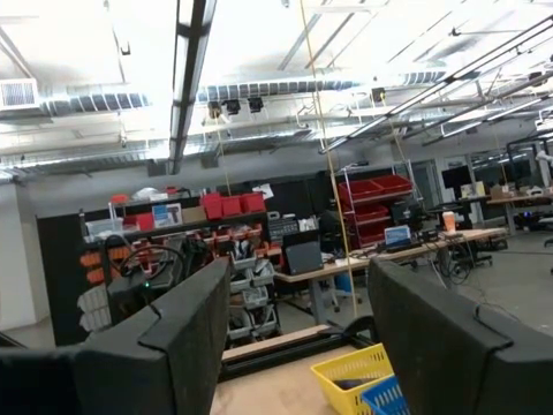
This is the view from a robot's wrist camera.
The camera is separated from the surface at (444, 128) by 16.8 ft.
The photo places the surface at (136, 96) at a depth of 11.3 ft.
From the camera's viewpoint, the farther of the surface at (432, 182) and the surface at (78, 85) is the surface at (432, 182).
Measured in 3D, the distance from the surface at (78, 85) to the surface at (444, 128) is 14.6 ft.
Going straight from the surface at (205, 352) to the surface at (17, 135) covers 15.5 ft.
Taking depth into account, the surface at (136, 96) and the surface at (333, 112) are 7.8 ft apart.
